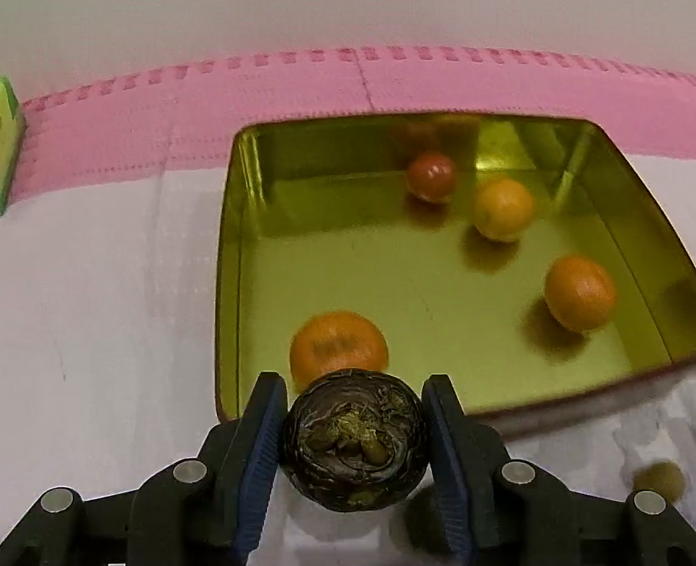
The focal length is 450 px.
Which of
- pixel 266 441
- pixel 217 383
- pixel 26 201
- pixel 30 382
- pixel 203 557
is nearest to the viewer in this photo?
pixel 203 557

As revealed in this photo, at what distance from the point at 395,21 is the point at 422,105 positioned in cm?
10.5

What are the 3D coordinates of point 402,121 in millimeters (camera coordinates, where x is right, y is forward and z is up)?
(32, 252, 94)

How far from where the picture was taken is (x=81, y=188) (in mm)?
281

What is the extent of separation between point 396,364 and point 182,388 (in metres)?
0.103

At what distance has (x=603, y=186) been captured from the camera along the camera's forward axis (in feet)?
0.849

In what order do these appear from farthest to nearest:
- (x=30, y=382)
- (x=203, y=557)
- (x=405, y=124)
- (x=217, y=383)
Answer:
(x=405, y=124)
(x=30, y=382)
(x=217, y=383)
(x=203, y=557)

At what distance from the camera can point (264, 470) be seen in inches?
3.61

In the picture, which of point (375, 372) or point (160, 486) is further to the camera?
point (375, 372)

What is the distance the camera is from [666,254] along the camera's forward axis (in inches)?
8.14

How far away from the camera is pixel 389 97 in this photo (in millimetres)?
342

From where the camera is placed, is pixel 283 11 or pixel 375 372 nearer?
pixel 375 372

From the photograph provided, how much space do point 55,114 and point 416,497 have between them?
42.5 cm

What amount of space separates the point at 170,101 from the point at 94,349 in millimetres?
228

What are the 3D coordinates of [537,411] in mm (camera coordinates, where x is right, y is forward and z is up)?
(73, 160, -50)

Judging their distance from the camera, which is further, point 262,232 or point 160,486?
point 262,232

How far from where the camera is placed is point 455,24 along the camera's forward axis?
0.373 m

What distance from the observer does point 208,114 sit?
0.327 meters

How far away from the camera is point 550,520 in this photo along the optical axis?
0.209 ft

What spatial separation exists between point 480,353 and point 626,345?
9.0cm

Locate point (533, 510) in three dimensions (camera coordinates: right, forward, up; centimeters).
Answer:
(3.2, 6.7, -4.0)

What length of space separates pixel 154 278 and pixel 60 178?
0.143 m

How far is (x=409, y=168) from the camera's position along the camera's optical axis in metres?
0.260
